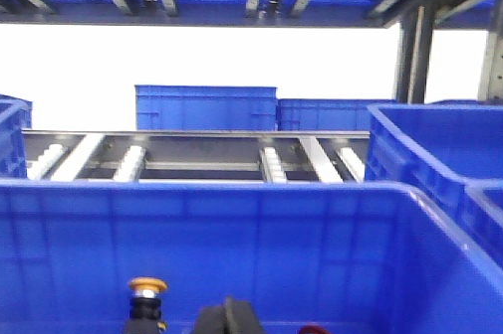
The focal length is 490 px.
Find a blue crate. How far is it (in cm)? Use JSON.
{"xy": [193, 108], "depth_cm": 109.8}
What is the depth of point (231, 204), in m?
0.43
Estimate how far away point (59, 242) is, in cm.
44.6
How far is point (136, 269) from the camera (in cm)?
45.8
